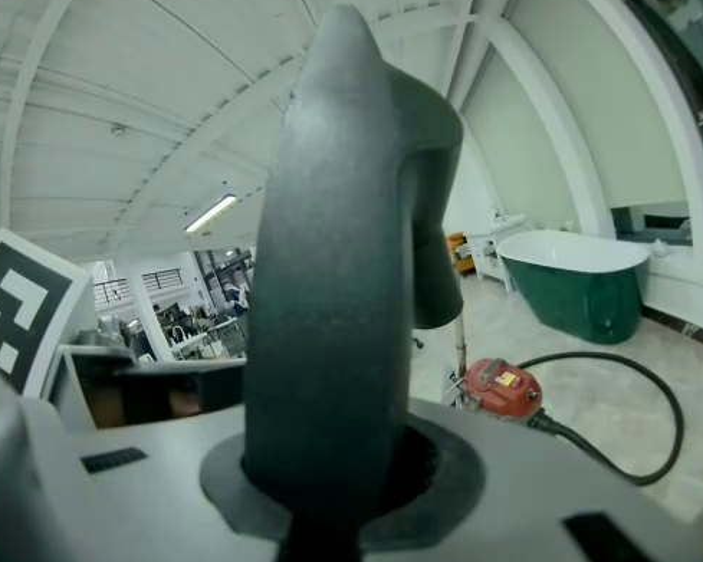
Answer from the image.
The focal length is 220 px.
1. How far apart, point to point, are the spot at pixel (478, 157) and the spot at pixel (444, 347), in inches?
It's about 105.1 in.
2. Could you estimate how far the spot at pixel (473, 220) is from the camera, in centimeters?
Looks like 347.9 cm.
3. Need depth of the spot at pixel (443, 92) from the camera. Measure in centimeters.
Its depth is about 223.3 cm.
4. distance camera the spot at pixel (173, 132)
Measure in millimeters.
I'd say 1538 mm.
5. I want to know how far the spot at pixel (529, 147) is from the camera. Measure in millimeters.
Around 1621 mm.
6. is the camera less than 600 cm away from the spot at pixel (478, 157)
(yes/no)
yes
